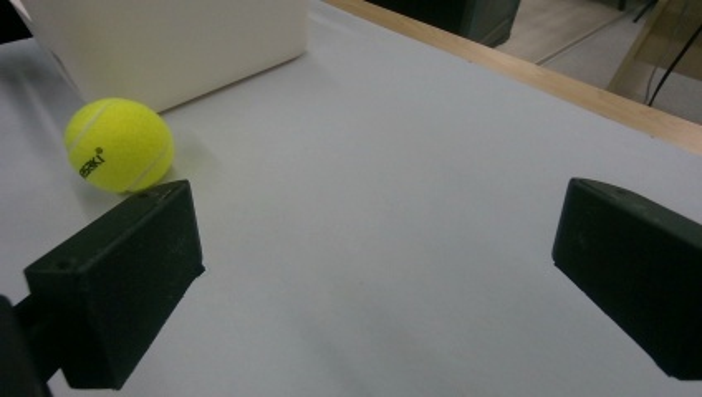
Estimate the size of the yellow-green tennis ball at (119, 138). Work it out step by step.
Real span ≈ 6.2 cm
Edge pixels: (119, 100), (119, 191)
Apparent span = 191 - 100 = 91 px
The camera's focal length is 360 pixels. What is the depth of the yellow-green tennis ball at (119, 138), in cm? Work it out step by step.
Depth = focal length * real span / apparent span = 360 * 6.2 / 91 = 24.5 cm
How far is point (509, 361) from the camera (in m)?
0.191
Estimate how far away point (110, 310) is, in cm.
6.0
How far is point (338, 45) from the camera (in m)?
0.457
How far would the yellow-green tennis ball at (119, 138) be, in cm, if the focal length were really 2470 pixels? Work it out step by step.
Depth = focal length * real span / apparent span = 2470 * 6.2 / 91 = 168.3 cm
